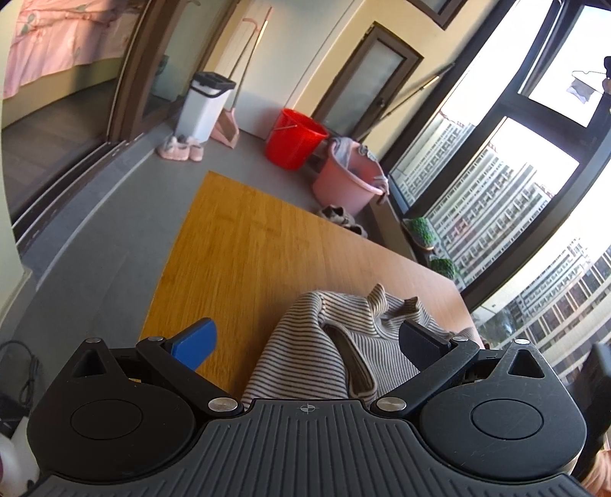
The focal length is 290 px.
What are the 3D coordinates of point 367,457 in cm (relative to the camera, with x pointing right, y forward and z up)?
(1.2, 4.6, -4.1)

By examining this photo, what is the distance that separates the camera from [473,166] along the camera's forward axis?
1.27 meters

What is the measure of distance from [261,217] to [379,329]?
0.656 ft

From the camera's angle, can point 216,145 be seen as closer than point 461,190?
No

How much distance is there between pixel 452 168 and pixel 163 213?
56.18 inches

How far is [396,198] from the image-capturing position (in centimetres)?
176.3

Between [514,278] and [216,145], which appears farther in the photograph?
[216,145]

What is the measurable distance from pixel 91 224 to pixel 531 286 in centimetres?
158.0

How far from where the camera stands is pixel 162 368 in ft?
0.24

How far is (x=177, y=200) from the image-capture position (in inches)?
41.10

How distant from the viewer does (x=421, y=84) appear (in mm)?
1640

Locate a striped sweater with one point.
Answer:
(336, 344)

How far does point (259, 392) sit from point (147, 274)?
2.401 feet

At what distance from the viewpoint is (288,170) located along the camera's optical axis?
1.76m

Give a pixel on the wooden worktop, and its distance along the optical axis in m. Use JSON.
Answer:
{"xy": [244, 244], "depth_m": 0.311}

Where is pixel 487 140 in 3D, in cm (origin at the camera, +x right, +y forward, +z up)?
(95.7, 119.5, 59.5)

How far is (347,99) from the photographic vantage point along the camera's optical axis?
1.77m

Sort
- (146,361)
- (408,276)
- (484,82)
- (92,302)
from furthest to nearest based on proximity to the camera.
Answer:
(484,82) → (92,302) → (408,276) → (146,361)

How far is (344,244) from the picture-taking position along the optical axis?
0.42m
